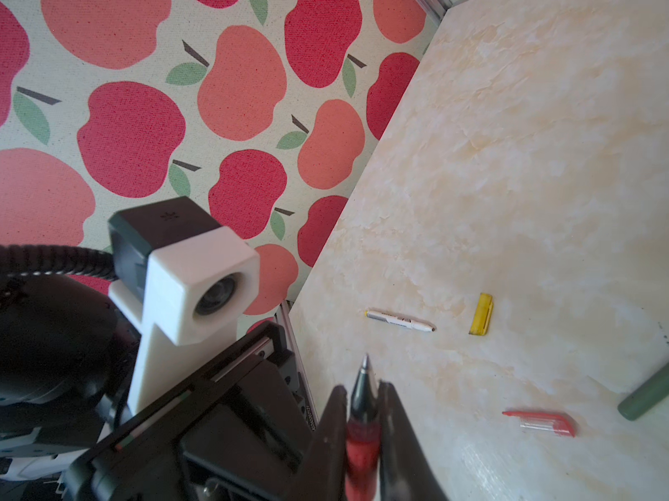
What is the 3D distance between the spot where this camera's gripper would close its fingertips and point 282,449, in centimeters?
4.2

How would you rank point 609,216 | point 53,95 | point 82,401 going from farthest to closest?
point 53,95 > point 609,216 > point 82,401

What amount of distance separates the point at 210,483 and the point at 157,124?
1.851 ft

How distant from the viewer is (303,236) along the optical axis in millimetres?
688

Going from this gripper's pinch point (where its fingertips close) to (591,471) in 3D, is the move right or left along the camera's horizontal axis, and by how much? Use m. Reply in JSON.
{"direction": "right", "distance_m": 0.167}

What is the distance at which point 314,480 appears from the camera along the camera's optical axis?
62 millimetres

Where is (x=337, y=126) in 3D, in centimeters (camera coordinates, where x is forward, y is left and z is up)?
(61.6, -0.9, 25.7)

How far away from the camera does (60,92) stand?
0.46 m

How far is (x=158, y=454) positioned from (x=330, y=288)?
0.45m

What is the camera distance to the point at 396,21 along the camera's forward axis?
576 millimetres

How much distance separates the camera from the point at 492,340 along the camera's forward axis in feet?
0.86

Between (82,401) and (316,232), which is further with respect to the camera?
(316,232)

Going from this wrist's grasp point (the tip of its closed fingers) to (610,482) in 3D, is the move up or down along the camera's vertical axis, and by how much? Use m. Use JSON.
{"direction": "down", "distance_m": 0.094}

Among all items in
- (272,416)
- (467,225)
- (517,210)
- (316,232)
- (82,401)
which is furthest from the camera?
(316,232)

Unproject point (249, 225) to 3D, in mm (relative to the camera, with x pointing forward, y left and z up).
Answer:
(636, 182, 53)

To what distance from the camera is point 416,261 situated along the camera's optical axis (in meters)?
0.39

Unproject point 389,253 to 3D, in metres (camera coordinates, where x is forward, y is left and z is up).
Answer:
(0.439, -0.090, -0.003)

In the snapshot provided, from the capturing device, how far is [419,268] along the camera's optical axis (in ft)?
1.23

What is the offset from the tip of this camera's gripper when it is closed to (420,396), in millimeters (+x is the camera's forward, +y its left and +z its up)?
(214, -89, -105)

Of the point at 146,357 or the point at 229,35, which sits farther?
the point at 229,35

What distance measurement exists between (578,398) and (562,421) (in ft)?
0.07

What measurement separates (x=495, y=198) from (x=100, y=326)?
35.5 cm

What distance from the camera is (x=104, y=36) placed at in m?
0.45

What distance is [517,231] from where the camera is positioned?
27.6 cm

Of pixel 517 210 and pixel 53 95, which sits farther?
pixel 53 95

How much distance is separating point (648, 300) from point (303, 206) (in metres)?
0.58
